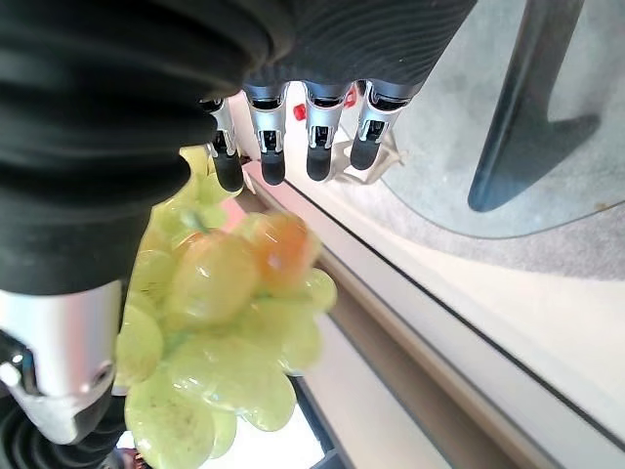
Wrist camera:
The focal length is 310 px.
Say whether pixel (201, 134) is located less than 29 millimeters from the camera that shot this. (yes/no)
no
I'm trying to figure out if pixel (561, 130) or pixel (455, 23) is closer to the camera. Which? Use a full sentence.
Comparing pixel (561, 130) and pixel (455, 23), the smaller distance from the camera belongs to pixel (455, 23).
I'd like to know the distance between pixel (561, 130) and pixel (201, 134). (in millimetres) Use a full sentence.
The segment joining pixel (561, 130) and pixel (201, 134) has a length of 574 millimeters.
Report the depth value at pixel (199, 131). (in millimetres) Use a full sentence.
Pixel (199, 131) appears at a camera distance of 64 millimeters.
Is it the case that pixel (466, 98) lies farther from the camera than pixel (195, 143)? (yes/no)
yes
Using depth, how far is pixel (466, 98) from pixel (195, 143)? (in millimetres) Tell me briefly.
Straight-line distance, pixel (466, 98) to pixel (195, 143): 626 millimeters.
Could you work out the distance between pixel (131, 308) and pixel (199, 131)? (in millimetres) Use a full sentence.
In the real scene, pixel (131, 308) and pixel (199, 131) are separated by 86 millimeters, point to point.
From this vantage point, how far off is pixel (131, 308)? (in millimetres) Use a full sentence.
Pixel (131, 308) lies at roughly 121 millimeters from the camera.
